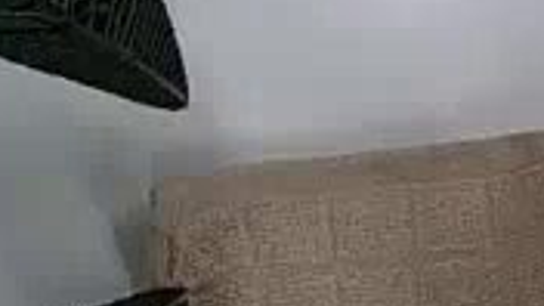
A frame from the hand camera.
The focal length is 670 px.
What distance is pixel column 459, row 100 from the camera at? Measure in millimeters. Reply in plain English.
About 272 mm.

does the camera sit more than 700 mm from pixel column 446, row 17
No.

What depth would a depth sensor at the camera report for pixel column 338, row 63? Measure in millimeters. Reply in plain English.
265 mm, roughly.

Estimate the camera's range to pixel column 75, row 193. Measure in millimeters. Reply in plain English.
The camera is 247 mm from pixel column 75, row 193.

Find the distance between pixel column 421, row 20 and the camera. Measure in millimeters. Reply in plain English.
Close to 273 mm.

Estimate how far pixel column 75, row 193 lies from pixel column 338, row 63 in the physical scene. Measure in millimeters. Reply in plain English.
roughly 105 mm

distance camera pixel column 381, row 94
Measure in millimeters. Reply in plain English.
About 268 mm.

How far does pixel column 285, row 122 lie from the point of view of this shot? Measure in millimeters. Reply in plain English.
The depth is 257 mm.

